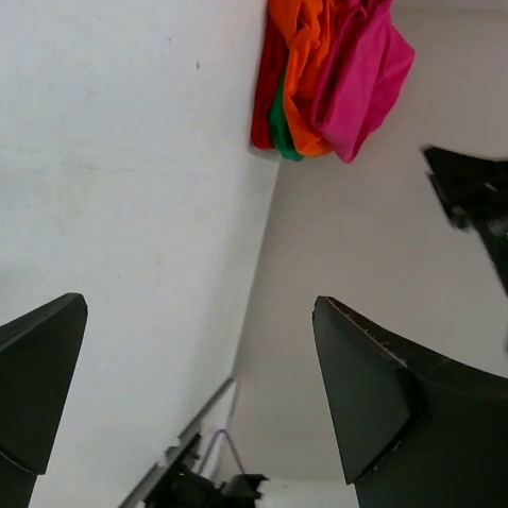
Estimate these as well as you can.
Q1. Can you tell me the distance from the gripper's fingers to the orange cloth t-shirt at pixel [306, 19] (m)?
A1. 0.434 meters

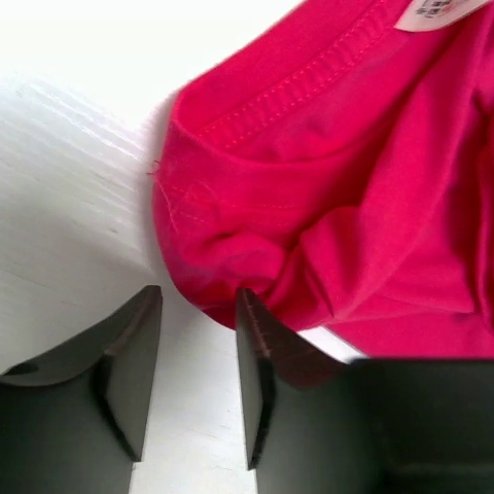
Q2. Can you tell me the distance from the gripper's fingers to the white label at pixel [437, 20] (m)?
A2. 0.132 meters

